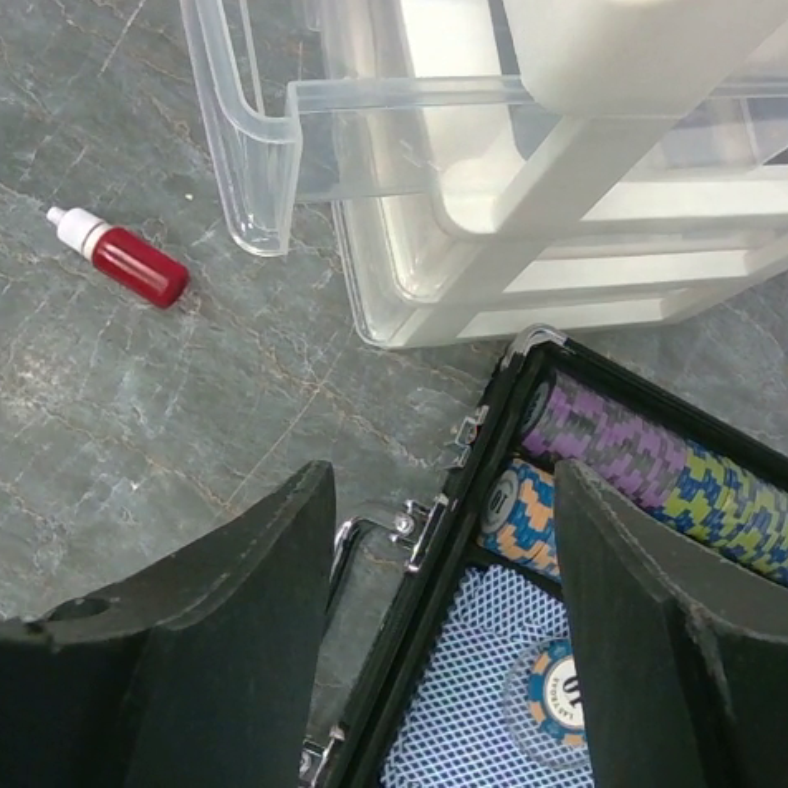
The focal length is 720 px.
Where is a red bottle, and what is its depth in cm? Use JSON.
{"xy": [124, 267], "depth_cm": 28.9}
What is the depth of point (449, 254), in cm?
22.8
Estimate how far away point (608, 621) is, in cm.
9.8
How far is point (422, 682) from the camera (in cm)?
27.9
